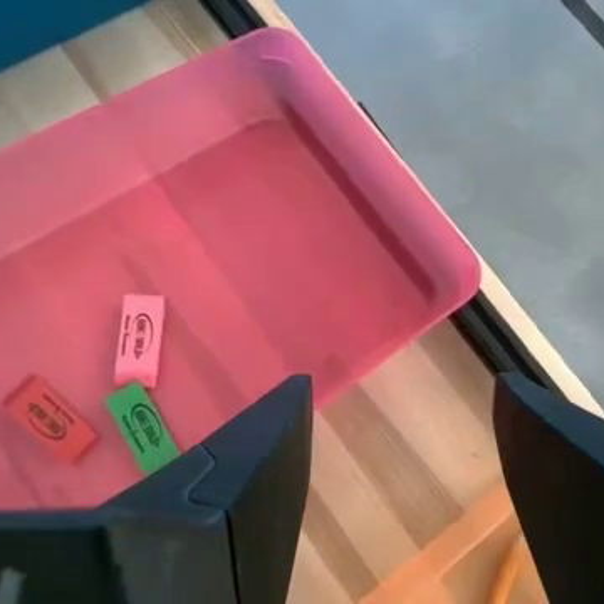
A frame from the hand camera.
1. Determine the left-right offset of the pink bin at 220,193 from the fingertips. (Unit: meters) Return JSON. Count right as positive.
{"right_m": -0.096}
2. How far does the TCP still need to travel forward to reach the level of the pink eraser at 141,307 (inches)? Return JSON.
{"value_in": 7.2}
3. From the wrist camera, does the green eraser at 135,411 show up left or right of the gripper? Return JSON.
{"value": "left"}
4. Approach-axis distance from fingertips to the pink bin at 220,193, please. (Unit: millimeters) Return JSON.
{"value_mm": 241}
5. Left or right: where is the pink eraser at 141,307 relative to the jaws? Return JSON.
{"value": "left"}
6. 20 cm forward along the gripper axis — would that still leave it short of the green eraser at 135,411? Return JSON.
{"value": false}
